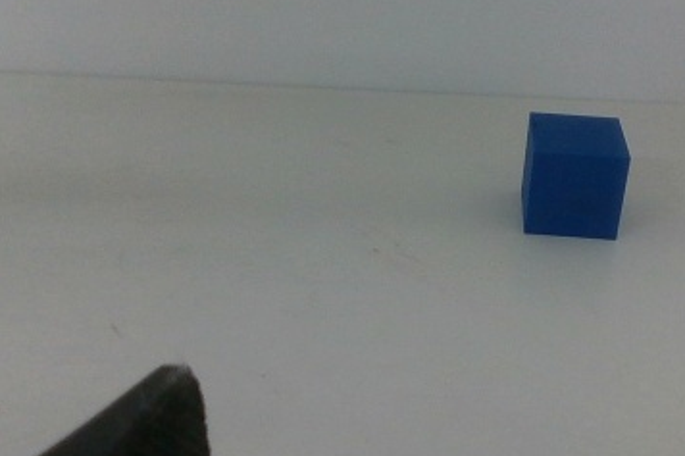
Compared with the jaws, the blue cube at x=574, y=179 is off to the right.
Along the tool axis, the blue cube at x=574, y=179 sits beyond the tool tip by 32.8 centimeters.
